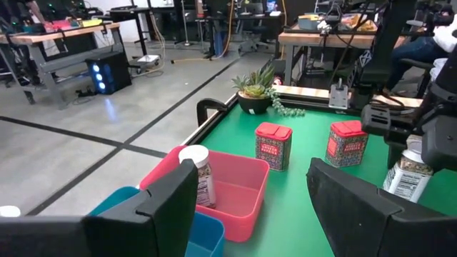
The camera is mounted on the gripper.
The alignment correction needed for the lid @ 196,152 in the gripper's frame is 6.7 cm left and 10.7 cm down.
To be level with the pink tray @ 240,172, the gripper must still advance 28.8 cm.
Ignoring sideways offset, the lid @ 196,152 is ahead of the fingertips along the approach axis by 24.5 cm.
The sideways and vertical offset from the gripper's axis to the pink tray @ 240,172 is 0.7 cm right and 16.9 cm down.
